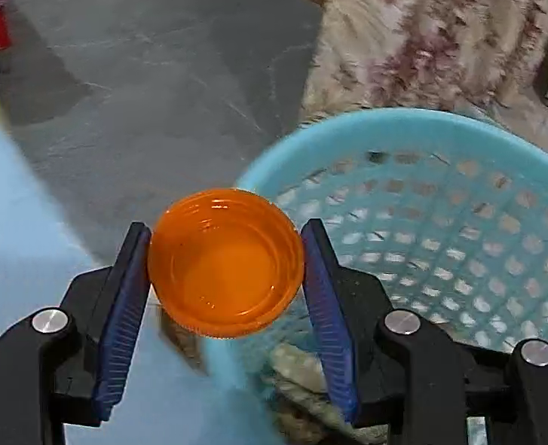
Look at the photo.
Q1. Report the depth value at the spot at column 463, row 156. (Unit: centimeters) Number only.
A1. 28.9

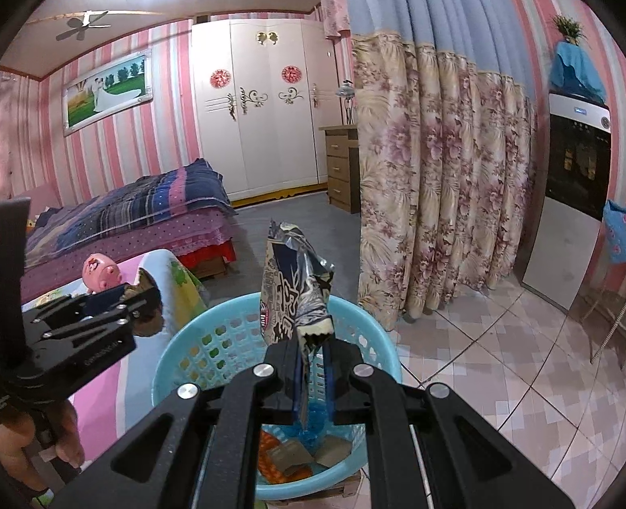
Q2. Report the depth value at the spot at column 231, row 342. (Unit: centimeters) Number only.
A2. 30.6

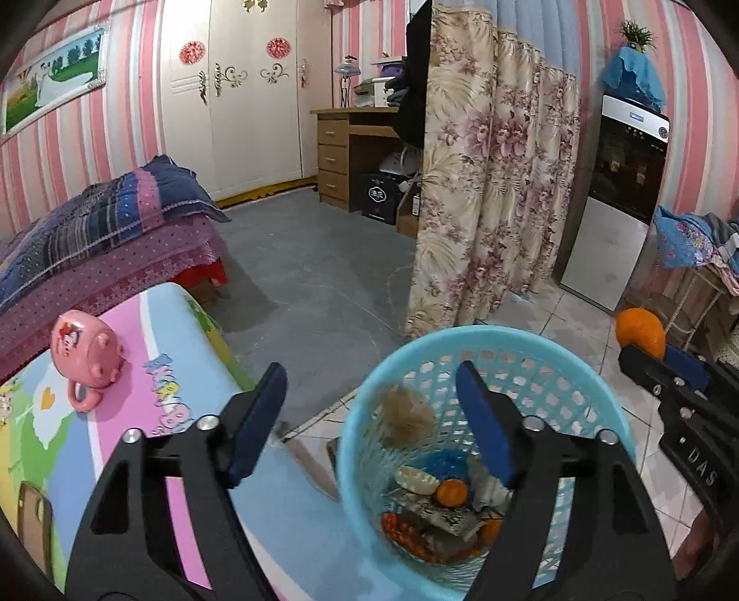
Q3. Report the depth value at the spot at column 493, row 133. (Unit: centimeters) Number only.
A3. 55.9

